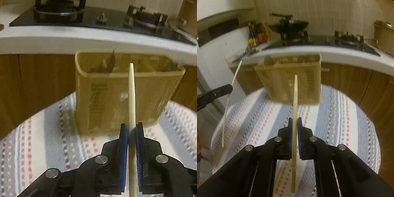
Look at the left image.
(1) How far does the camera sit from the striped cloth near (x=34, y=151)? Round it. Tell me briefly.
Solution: 27 centimeters from the camera.
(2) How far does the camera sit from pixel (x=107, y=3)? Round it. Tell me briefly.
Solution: 86 centimeters from the camera.
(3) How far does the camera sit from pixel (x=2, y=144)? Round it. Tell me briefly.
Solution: 27 centimeters from the camera.
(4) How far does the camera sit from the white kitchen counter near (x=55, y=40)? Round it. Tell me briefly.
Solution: 38 centimeters from the camera.
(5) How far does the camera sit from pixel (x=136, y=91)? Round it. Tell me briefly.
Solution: 25 centimeters from the camera.
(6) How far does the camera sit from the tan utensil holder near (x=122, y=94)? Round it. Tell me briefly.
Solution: 25 centimeters from the camera.
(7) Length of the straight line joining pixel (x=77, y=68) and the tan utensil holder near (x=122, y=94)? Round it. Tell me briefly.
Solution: My estimate is 8 centimeters.
